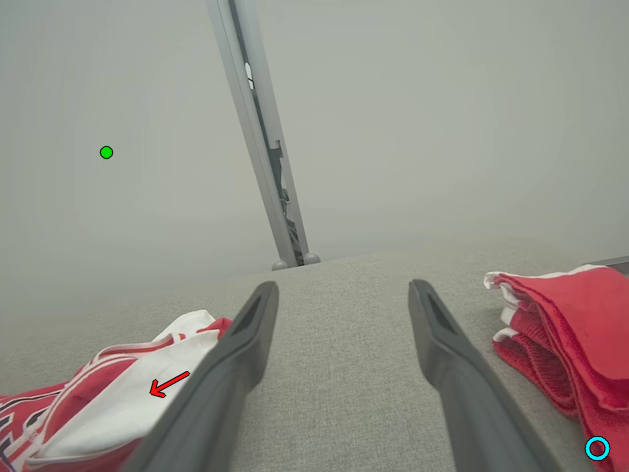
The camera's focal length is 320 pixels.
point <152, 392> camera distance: 0.177 m
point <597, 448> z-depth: 0.148 m
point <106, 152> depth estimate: 0.658 m
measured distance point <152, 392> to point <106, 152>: 0.621 m
